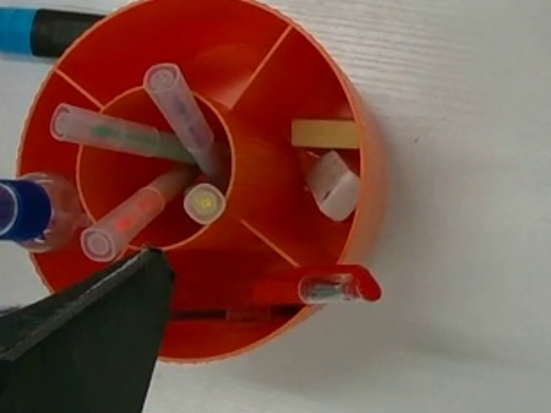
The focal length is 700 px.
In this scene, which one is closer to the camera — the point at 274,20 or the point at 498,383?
the point at 274,20

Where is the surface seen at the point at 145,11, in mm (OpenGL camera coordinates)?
(-53, 81, -293)

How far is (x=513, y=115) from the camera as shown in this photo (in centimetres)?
33.4

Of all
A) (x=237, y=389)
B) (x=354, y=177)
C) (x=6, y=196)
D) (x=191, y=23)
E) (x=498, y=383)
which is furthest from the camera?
(x=237, y=389)

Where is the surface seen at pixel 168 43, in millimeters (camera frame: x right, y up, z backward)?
(-48, 75, -323)

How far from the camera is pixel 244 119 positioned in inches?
10.98

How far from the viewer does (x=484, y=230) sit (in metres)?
0.336

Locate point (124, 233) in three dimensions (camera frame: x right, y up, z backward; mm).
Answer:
(-51, -9, -251)

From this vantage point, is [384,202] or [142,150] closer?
[142,150]

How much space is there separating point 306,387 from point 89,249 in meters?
0.158

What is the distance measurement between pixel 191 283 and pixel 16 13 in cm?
19.5

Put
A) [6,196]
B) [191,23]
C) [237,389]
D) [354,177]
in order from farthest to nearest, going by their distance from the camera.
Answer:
[237,389] > [191,23] > [354,177] > [6,196]

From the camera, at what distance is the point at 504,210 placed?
1.093 ft

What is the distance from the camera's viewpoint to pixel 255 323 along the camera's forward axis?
0.952 ft

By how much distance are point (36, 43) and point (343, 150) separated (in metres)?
0.191

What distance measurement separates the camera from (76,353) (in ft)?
0.371

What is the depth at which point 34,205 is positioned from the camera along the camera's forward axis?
0.263 meters

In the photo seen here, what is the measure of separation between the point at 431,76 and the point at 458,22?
0.031 meters

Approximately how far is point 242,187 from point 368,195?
0.172ft

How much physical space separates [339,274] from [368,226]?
0.063 metres

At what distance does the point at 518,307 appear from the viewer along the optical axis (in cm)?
33.0

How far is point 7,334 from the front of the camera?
10.4cm
